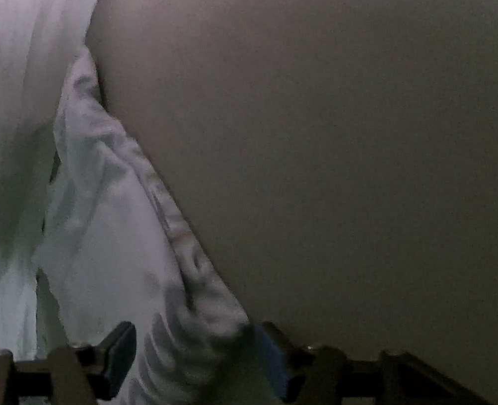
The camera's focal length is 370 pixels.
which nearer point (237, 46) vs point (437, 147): point (437, 147)
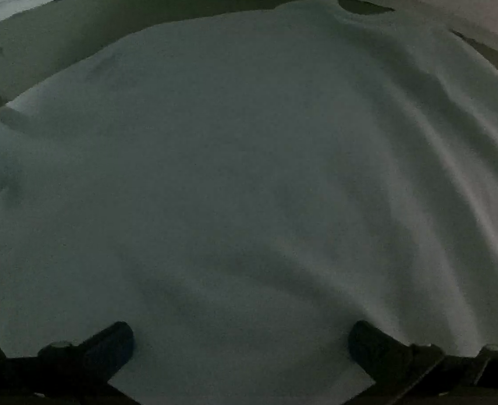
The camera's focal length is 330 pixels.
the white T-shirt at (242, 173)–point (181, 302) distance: 0.082 meters
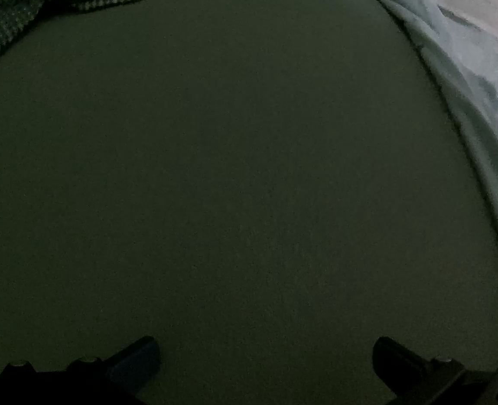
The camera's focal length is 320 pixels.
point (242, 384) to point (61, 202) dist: 0.164 meters
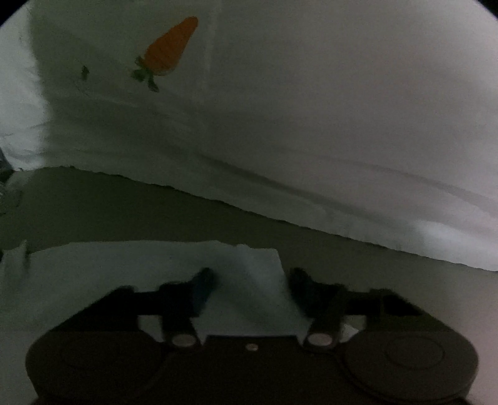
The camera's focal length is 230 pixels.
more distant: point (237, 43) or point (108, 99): point (108, 99)
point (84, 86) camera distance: 0.191 meters
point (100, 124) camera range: 0.226 meters
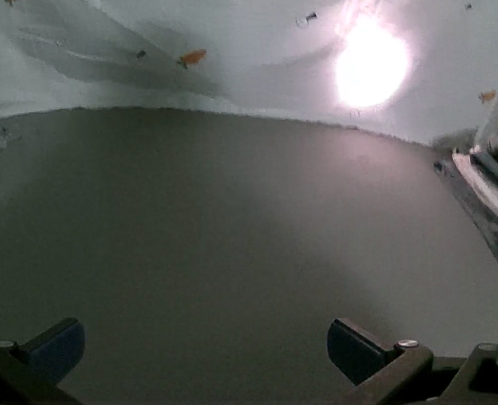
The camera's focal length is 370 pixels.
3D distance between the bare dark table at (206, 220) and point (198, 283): 0.129 meters
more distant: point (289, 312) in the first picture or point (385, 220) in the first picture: point (289, 312) in the first picture
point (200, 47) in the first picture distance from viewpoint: 0.238 meters
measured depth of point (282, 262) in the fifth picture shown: 0.544 meters
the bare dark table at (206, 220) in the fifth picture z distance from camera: 0.594 meters
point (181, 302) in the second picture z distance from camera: 0.152 meters
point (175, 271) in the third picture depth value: 0.184 meters
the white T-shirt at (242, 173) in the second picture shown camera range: 0.196 meters
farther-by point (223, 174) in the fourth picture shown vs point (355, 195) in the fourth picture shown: 0.035 meters
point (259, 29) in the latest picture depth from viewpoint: 0.849 meters
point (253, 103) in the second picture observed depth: 0.228 meters
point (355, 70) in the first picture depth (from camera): 0.146 meters
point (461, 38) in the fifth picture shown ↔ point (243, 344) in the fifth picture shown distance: 1.007 meters
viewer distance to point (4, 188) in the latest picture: 0.585 meters
